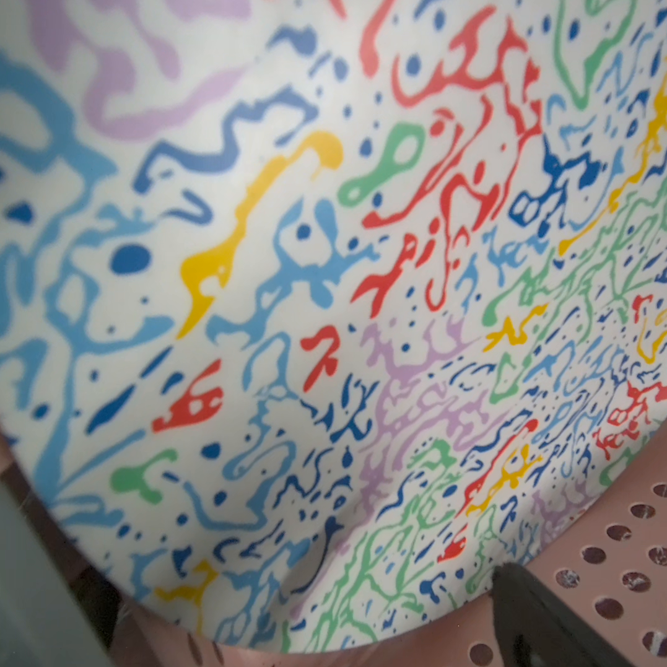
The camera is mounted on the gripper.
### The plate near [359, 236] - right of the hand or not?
Yes

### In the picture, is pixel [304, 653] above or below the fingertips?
Below

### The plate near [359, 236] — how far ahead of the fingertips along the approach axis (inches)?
0.7 in

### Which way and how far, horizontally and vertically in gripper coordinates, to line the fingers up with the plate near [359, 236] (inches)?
0.4 in right, 2.7 in up

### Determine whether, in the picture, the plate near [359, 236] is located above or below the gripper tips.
Above

